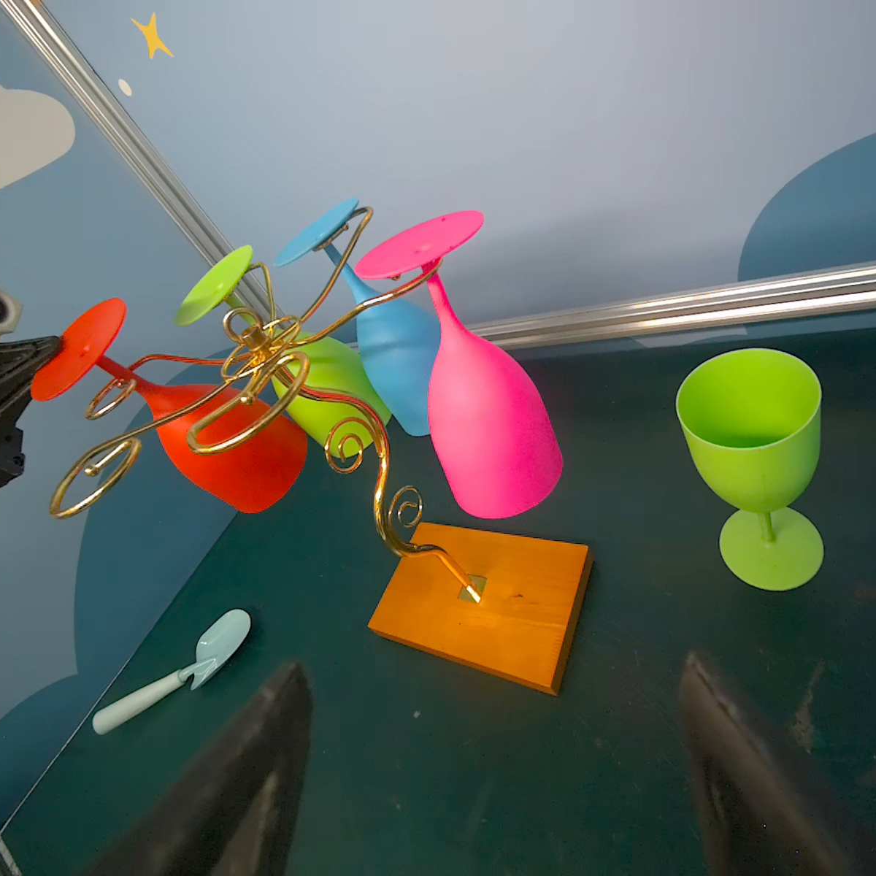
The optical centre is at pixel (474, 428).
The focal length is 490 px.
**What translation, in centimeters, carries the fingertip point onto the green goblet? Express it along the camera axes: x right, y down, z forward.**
(19.2, -5.5, 25.9)

